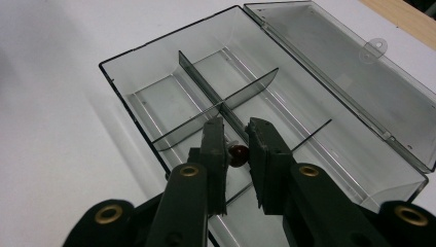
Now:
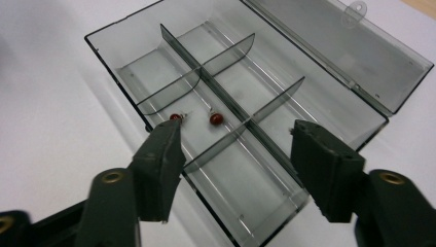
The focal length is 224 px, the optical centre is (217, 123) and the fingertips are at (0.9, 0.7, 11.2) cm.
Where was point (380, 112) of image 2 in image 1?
[416, 167]
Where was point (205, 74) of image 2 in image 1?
[224, 108]
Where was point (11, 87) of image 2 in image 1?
[10, 110]
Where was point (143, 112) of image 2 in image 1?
[158, 149]
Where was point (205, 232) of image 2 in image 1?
out of view
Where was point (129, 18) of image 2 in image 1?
[147, 45]
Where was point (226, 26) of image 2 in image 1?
[245, 54]
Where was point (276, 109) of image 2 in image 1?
[297, 150]
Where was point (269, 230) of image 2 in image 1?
out of view
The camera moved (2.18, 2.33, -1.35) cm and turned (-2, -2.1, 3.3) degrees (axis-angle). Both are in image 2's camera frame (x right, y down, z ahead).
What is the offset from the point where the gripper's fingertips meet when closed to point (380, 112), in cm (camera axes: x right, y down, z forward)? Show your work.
Match in image 1: (416, 167)
Lens distortion: small
With the camera's turn undone = (416, 167) rotated by (2, 2.1, -3.3) degrees = (432, 148)
Disparity in x = 432 - 380 = 52 px
Pixels from centre = 432 - 217 = 215 px
Depth = (focal length * move right - pixels from centre * move ahead) / disparity = (224 * 2.18 - 215 * (-1.35)) / 52 = (488.32 - (-290.25)) / 52 = 778.57 / 52 = 15.0 cm
Right of the camera = (x - centre x) * depth / focal length = (380 - 217) * 15.0 / 224 = 10.9 cm
Down from the camera = (y - centre y) * depth / focal length = (112 - 123) * 15.0 / 224 = -0.7 cm
Offset = (right, down, depth) - fingertips = (10.9, -0.7, 15.0) - (0.9, 0.7, 11.2) = (10.0, -1.4, 3.8) cm
Between the fingers? no
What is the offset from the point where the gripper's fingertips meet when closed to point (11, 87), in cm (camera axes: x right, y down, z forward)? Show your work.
Match in image 1: (10, 110)
Lens distortion: small
With the camera's turn undone = (10, 110) rotated by (2, 2.1, -3.3) degrees = (24, 114)
Disparity in y = 114 - 87 = 27 px
Pixels from centre = 114 - 123 = -9 px
Depth = (focal length * move down - pixels from centre * move ahead) / disparity = (224 * 2.33 - (-9) * (-1.35)) / 27 = (521.92 - 12.15) / 27 = 509.77 / 27 = 18.9 cm
Right of the camera = (x - centre x) * depth / focal length = (11 - 217) * 18.9 / 224 = -17.4 cm
Down from the camera = (y - centre y) * depth / focal length = (87 - 123) * 18.9 / 224 = -3.0 cm
Offset = (right, down, depth) - fingertips = (-17.4, -3.0, 18.9) - (0.9, 0.7, 11.2) = (-18.3, -3.7, 7.7) cm
Between the fingers? no
